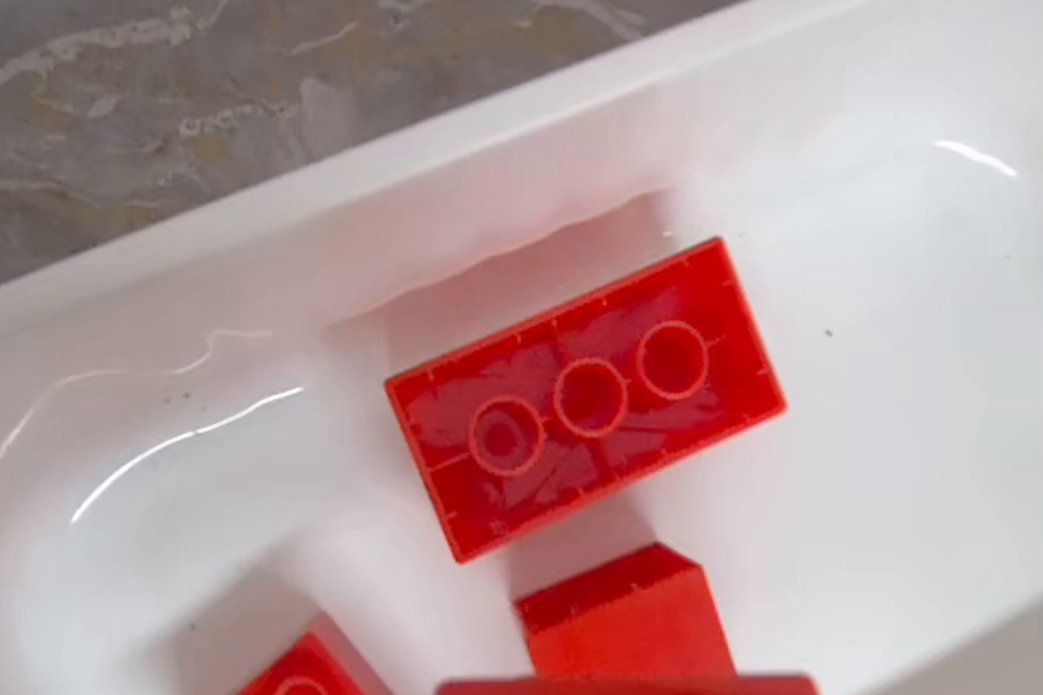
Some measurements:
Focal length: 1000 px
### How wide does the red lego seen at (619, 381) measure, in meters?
0.031 meters

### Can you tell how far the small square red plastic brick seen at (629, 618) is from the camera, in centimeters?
16.5 centimeters

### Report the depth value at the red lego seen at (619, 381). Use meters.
0.174 meters

